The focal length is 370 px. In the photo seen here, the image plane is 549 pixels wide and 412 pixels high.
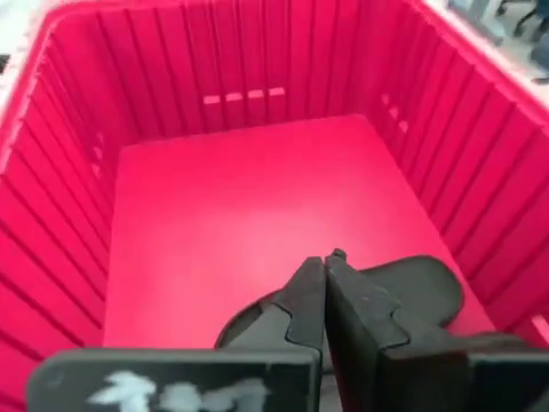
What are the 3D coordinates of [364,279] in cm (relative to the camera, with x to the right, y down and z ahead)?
(2.1, 1.8, 8.8)

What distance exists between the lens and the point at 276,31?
481mm

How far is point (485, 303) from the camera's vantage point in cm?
37.7

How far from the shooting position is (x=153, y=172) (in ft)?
1.728

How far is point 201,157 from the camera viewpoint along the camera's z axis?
21.46 inches

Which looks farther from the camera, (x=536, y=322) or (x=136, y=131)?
(x=136, y=131)

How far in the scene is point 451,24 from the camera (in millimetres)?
373

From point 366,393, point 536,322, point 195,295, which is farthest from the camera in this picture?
point 195,295

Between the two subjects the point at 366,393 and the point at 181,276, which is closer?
the point at 366,393

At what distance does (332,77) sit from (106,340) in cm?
44.5

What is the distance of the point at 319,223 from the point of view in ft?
1.529

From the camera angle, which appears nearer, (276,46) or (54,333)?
(54,333)

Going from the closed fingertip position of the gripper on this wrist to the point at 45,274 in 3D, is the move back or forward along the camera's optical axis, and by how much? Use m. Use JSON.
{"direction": "forward", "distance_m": 0.180}

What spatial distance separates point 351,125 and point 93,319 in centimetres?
44.2

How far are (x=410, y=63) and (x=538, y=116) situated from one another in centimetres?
19.8

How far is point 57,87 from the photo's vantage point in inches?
14.79

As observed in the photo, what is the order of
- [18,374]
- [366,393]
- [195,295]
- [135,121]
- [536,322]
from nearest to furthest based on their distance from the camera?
[366,393] < [18,374] < [536,322] < [195,295] < [135,121]

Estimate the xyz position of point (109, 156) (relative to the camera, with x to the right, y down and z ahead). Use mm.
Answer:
(-221, -66, 503)

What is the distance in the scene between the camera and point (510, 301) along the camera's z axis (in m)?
0.342

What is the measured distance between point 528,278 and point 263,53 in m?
0.400

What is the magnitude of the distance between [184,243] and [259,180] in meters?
0.134

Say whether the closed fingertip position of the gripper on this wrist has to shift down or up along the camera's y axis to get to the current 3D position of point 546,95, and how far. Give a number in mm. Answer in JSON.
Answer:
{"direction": "up", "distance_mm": 107}

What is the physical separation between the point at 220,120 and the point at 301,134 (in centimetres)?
12.5

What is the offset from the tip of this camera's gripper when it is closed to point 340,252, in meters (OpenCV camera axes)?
(0.063, 0.035, 0.323)

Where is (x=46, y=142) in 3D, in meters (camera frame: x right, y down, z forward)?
(-0.198, -0.055, 0.327)

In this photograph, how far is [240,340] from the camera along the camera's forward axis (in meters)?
0.061

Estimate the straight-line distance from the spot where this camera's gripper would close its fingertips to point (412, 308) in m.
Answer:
0.286
